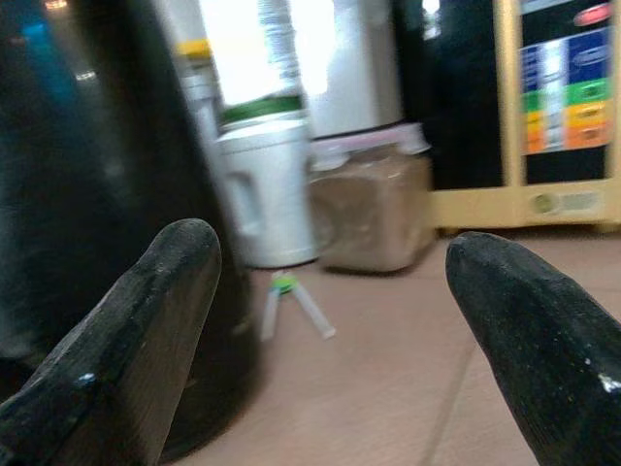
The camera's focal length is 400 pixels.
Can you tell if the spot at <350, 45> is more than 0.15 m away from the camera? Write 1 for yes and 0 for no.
1
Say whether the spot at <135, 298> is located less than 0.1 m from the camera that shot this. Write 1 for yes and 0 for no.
1
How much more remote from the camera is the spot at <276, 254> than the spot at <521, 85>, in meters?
0.092 m
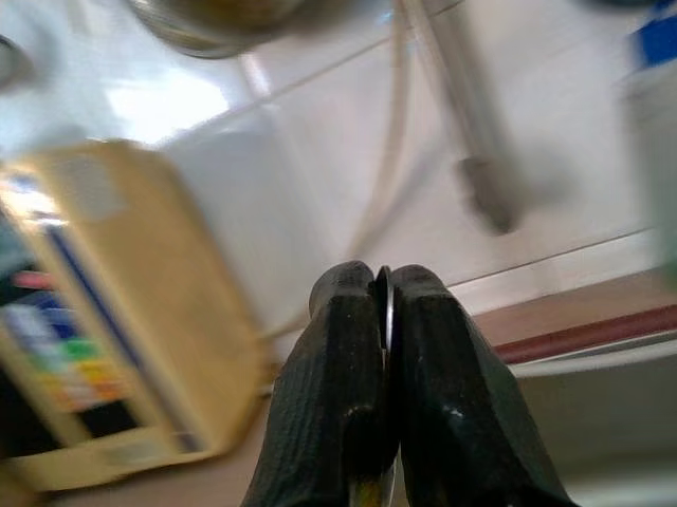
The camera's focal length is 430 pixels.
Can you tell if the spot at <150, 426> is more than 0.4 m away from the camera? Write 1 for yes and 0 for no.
0
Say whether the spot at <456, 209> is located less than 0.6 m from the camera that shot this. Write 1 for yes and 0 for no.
1
